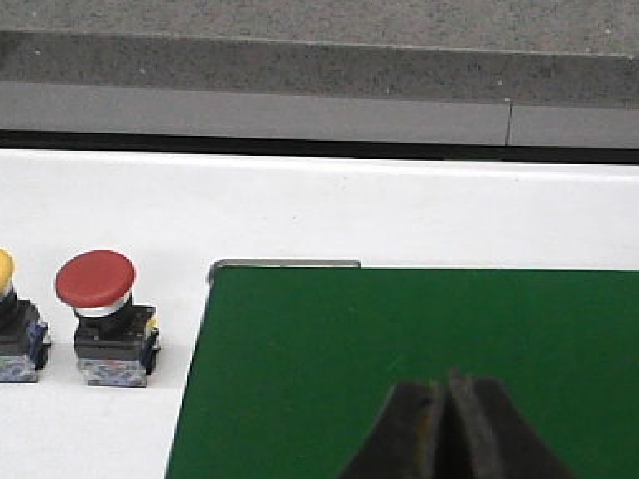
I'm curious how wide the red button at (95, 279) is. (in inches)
The real-world width of the red button at (95, 279) is close to 1.5 in.
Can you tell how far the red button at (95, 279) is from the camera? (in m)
The camera is separated from the red button at (95, 279) by 0.411 m.
